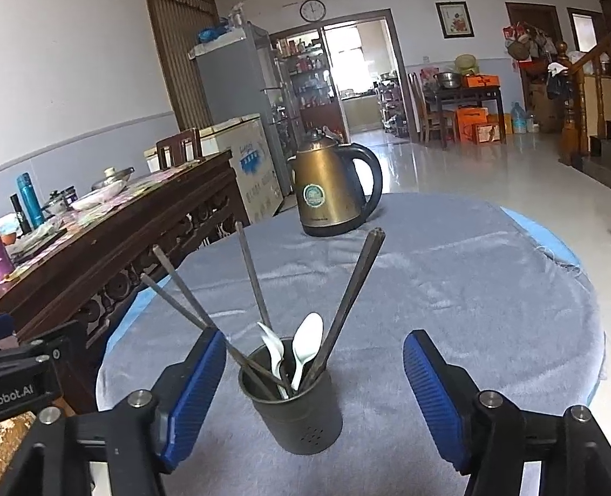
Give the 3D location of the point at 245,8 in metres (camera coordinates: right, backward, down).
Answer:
(-0.870, -3.775, -3.421)

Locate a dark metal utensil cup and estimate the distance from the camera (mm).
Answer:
(293, 409), 243 mm

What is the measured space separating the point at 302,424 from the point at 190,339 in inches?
12.15

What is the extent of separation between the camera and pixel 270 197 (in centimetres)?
269.5

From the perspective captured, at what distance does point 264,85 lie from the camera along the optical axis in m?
2.808

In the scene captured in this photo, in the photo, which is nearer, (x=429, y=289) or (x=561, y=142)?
(x=429, y=289)

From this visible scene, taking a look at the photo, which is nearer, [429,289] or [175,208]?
[429,289]

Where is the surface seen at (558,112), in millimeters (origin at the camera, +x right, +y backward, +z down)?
(3396, -3204, -1820)

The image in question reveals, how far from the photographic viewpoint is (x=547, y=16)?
2.997 meters

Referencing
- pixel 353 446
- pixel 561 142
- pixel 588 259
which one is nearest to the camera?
pixel 353 446

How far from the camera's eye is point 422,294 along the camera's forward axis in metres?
0.467

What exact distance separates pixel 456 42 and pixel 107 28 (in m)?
4.202

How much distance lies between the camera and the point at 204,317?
272 mm

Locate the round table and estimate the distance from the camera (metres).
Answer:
[441,296], 0.450 metres

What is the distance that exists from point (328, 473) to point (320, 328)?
0.470 feet

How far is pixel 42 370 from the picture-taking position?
100mm

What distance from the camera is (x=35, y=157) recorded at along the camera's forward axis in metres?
1.181

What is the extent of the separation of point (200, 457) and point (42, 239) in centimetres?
64.2

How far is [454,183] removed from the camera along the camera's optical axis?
253.1 cm
